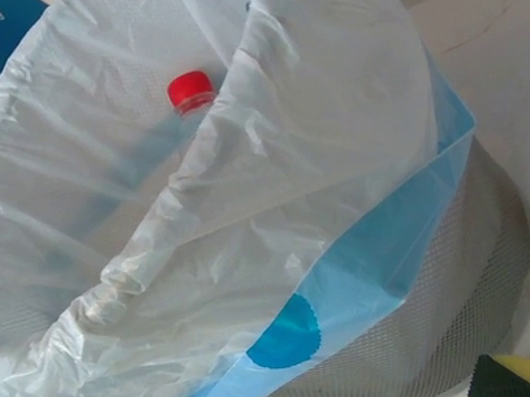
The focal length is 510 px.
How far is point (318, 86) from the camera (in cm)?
14.2
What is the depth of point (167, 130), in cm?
39.7
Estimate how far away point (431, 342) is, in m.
0.276
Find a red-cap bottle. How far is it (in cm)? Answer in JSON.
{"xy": [188, 94], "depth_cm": 36.4}
